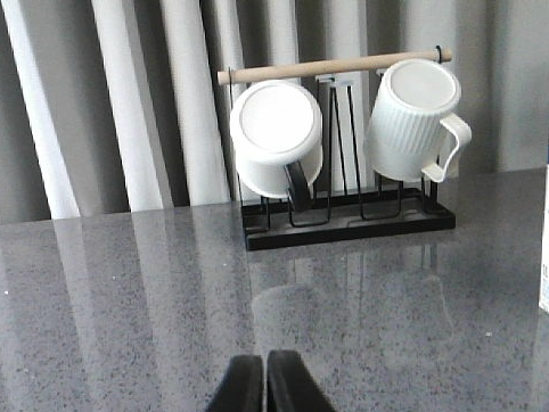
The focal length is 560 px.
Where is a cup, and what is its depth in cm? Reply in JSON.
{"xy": [411, 122], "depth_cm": 53.2}
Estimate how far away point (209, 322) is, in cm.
44.0
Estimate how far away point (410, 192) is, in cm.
69.7
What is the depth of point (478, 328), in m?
0.397
